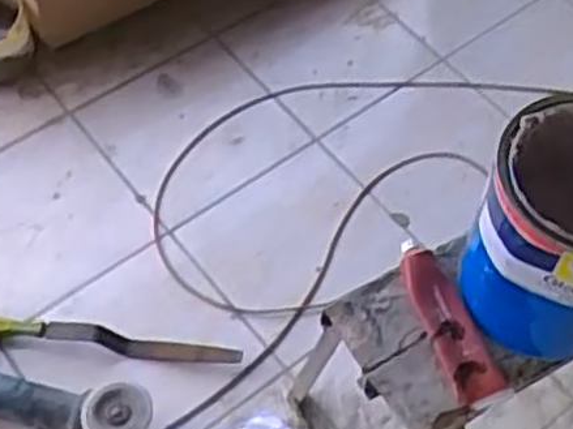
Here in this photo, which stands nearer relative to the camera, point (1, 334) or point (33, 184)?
point (1, 334)

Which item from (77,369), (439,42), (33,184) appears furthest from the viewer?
(439,42)

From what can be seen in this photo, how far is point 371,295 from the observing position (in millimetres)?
938

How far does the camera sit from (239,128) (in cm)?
167.3

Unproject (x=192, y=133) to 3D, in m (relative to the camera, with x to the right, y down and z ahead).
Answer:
(-0.170, -0.147, 1.687)

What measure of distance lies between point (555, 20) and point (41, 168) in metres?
1.039

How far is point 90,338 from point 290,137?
0.501 meters

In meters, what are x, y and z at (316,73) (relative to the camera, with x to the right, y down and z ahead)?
(0.057, -0.268, 1.753)

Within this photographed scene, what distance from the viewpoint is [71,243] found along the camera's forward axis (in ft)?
5.082

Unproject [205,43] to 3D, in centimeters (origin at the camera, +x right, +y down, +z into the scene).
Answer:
(-16.0, -33.8, 183.1)

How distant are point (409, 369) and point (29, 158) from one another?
994mm

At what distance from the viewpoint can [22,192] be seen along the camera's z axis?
5.285 feet

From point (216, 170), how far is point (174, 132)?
0.119m

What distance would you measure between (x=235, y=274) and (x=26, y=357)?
343 mm

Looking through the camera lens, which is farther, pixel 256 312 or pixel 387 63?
pixel 387 63

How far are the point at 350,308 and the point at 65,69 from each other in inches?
39.68

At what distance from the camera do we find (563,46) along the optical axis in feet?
6.014

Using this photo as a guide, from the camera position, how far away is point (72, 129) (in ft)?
5.488

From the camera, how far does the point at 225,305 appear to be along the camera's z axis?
1481mm

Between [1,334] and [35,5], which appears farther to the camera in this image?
[35,5]

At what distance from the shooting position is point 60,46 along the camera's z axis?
5.797 feet

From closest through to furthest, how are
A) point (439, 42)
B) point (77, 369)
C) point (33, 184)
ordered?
1. point (77, 369)
2. point (33, 184)
3. point (439, 42)

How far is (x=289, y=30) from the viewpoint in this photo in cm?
187.9
